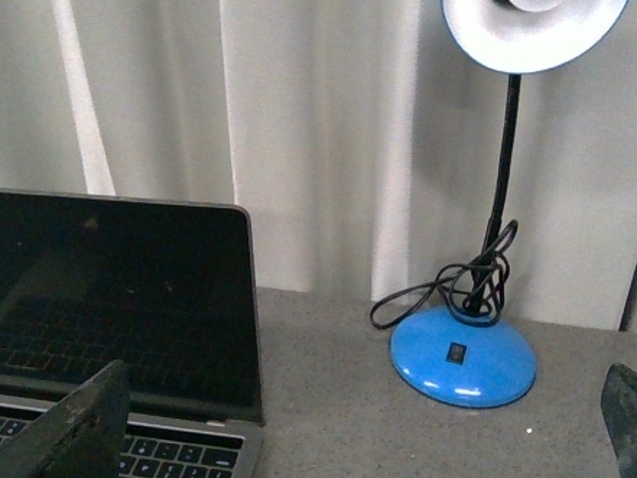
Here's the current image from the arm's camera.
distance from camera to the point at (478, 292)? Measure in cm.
56.6 cm

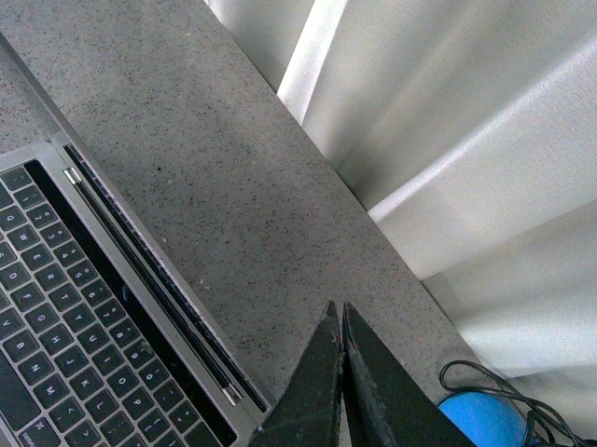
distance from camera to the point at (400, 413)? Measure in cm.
6.2 cm

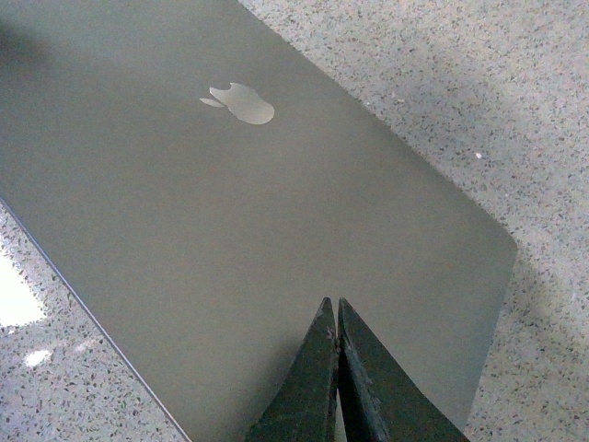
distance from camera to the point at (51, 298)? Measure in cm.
23.0 cm

